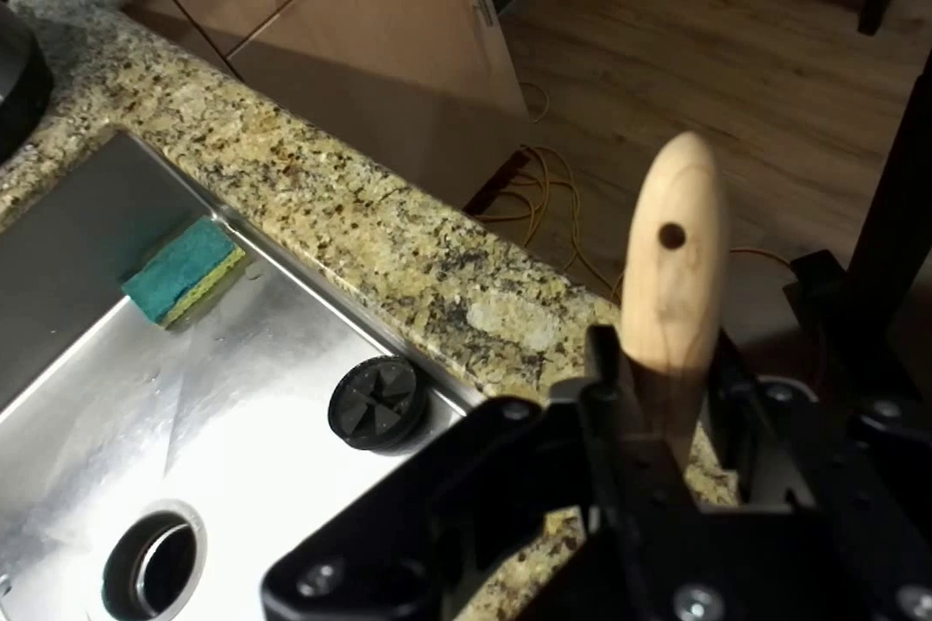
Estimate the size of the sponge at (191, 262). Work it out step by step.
Physical size ≈ 11.0 cm
Endpoints: (142, 310), (223, 233)
Size in pixels = √((223 - 142)² + (310 - 233)²) = 112 px
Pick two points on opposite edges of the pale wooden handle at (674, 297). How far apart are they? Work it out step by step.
Physical size ≈ 2.2 cm
Endpoints: (623, 291), (721, 303)
Size in pixels = √((721 - 623)² + (303 - 291)²) = 99 px
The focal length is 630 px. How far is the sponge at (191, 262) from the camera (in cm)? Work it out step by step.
Depth = focal length · physical size / size in pixels = 630 · 11.0 / 112 = 61.9 cm
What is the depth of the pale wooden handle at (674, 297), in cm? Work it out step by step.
Depth = focal length · physical size / size in pixels = 630 · 2.2 / 99 = 14.0 cm
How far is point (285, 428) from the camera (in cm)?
57.7
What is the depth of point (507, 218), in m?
1.475
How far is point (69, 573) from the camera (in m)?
0.550
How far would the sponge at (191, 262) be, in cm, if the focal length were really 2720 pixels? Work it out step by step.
Depth = focal length · physical size / size in pixels = 2720 · 11.0 / 112 = 267.1 cm
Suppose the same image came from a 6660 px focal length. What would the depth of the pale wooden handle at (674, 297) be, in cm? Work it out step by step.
Depth = focal length · physical size / size in pixels = 6660 · 2.2 / 99 = 148.0 cm
